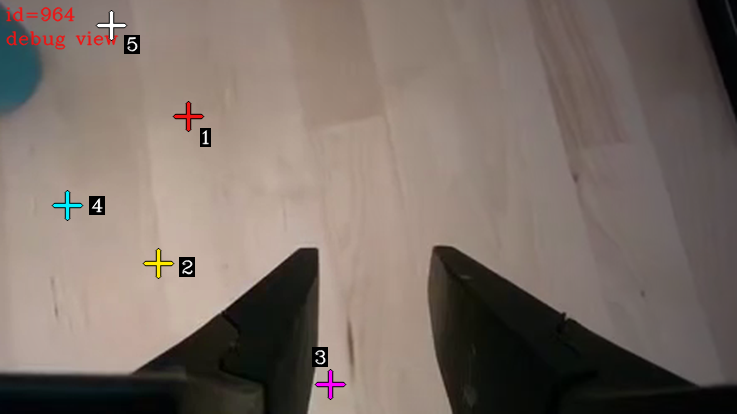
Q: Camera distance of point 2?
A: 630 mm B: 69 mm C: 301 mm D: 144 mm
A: C: 301 mm
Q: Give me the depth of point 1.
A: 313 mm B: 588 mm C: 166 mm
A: A: 313 mm
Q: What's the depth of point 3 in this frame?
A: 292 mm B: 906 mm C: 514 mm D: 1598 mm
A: A: 292 mm
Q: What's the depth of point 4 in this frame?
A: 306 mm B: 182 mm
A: A: 306 mm
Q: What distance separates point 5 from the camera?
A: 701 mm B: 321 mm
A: B: 321 mm
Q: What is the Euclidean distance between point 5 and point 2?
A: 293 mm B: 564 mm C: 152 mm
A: C: 152 mm
